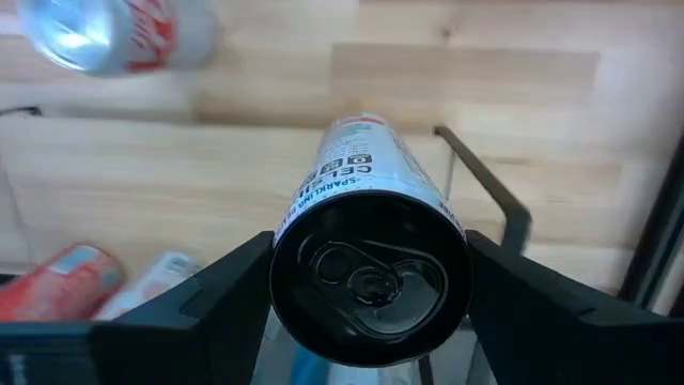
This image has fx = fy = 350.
left or right from the jaws to the Diet Coke can seen at (x=108, y=37): left
left or right from the jaws to the red can seen at (x=60, y=293): left
fingers to the red can seen at (x=60, y=293) forward along the approach axis (cm): 14.0
forward fingertip travel left to the Diet Coke can seen at (x=108, y=37) (cm): 11.2
